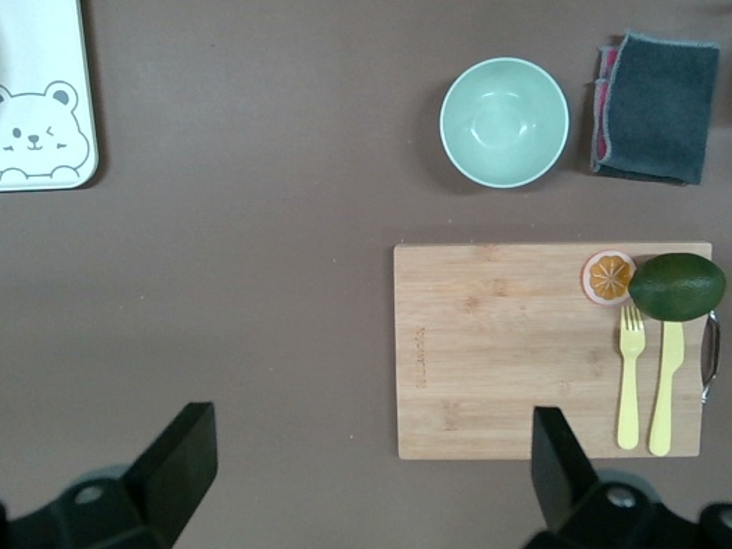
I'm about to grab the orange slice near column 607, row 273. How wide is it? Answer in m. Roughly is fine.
Around 0.05 m across.
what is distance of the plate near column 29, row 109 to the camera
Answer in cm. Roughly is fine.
It's 56 cm away.
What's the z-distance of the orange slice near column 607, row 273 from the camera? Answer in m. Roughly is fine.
It's 0.55 m away.
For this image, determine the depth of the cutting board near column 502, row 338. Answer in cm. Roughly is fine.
Maybe 57 cm.
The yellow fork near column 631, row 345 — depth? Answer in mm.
Close to 557 mm.
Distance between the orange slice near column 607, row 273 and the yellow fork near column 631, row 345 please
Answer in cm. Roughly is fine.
They're about 8 cm apart.
